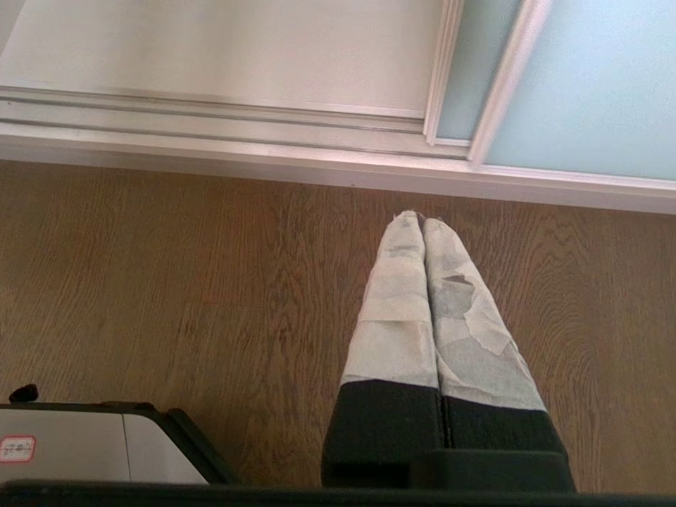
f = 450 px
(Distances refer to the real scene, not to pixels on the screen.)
Operator: How much is the distance from point (106, 151) to point (553, 335)?
Robot: Roughly 826 mm.
Operator: What's the distance from my viewpoint to point (553, 335)?
Robot: Roughly 740 mm.
Operator: Checking: how far is point (68, 106) from point (508, 48)?
Robot: Roughly 721 mm.
Operator: Can you tell me which is farther away, point (160, 400) or point (508, 48)?
Robot: Point (160, 400).
Operator: Which is the more faraway one, point (68, 106) or point (115, 461)?
Robot: Point (68, 106).
Operator: Please tell me the depth of point (105, 181) as seen from the camera.
Robot: Roughly 845 mm.
